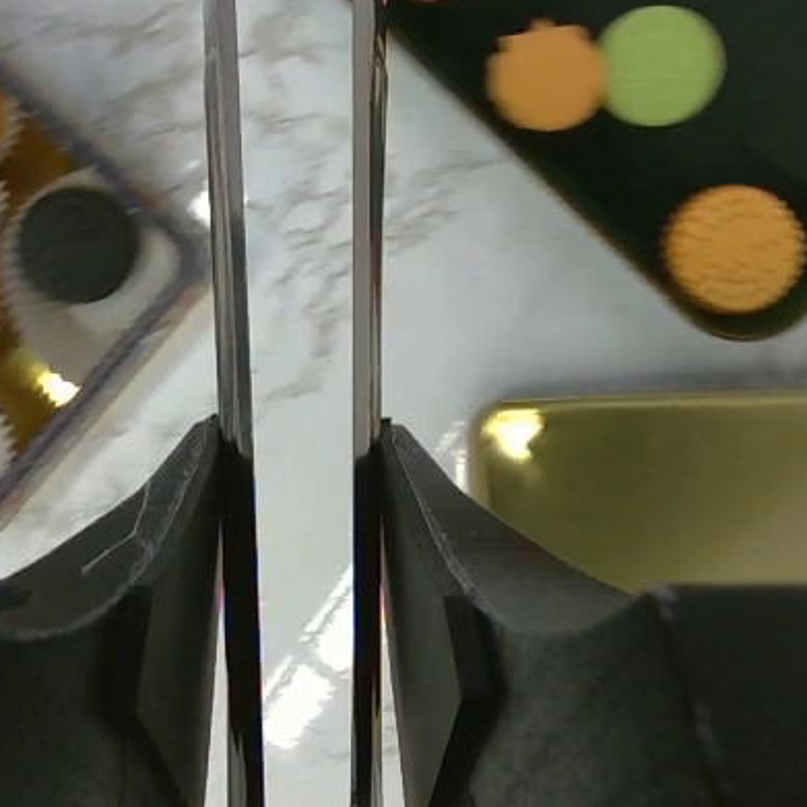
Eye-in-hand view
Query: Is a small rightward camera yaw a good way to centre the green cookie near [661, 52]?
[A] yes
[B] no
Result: A
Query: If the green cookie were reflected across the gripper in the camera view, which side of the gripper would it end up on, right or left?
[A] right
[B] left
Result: B
